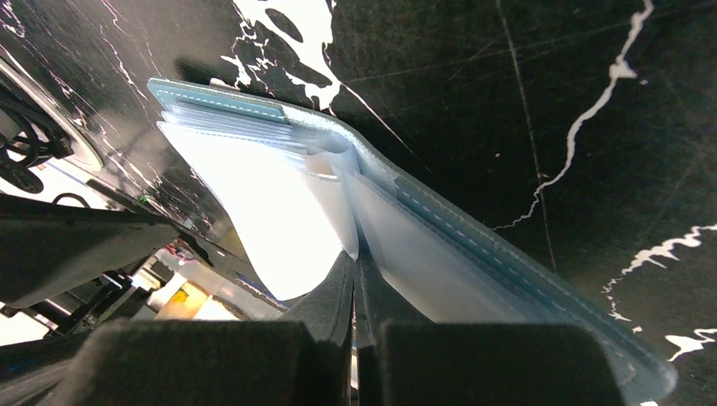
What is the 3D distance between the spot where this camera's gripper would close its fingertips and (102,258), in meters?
0.110

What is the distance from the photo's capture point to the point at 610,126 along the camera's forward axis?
0.061 metres

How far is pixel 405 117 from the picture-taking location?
0.084m

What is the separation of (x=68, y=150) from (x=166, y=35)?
27.4 centimetres

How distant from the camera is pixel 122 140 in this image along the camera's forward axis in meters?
0.229

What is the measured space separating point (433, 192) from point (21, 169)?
34.8 centimetres

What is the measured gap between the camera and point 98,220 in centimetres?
14.7

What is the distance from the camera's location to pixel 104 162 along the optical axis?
0.317m

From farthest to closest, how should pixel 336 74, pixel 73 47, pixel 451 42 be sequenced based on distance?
pixel 73 47, pixel 336 74, pixel 451 42

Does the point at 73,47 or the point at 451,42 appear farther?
the point at 73,47

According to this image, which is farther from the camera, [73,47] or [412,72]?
[73,47]

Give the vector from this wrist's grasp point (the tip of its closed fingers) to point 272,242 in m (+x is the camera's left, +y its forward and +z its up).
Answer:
(0.036, 0.011, 0.004)

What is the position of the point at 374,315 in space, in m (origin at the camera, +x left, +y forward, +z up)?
(-0.003, 0.080, -0.024)

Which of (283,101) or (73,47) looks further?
(73,47)

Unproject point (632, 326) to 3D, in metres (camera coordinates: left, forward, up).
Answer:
(-0.076, 0.101, -0.033)

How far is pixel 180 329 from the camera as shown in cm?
3.3

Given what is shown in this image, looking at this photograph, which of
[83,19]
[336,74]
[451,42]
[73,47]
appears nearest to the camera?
[451,42]

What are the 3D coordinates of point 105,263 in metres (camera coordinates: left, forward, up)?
(0.113, 0.161, -0.025)

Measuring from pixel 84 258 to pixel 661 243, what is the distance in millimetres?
195

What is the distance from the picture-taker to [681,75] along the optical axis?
0.164 ft

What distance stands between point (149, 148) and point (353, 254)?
15.4 cm

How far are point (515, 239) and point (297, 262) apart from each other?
0.098 m

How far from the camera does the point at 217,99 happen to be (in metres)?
0.113

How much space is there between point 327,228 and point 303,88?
53 millimetres

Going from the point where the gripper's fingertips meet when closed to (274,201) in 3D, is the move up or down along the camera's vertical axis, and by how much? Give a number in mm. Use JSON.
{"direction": "up", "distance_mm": 21}

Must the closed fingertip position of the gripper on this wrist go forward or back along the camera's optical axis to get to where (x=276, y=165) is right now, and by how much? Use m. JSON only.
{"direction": "back", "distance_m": 0.035}

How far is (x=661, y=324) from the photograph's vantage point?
0.093 meters
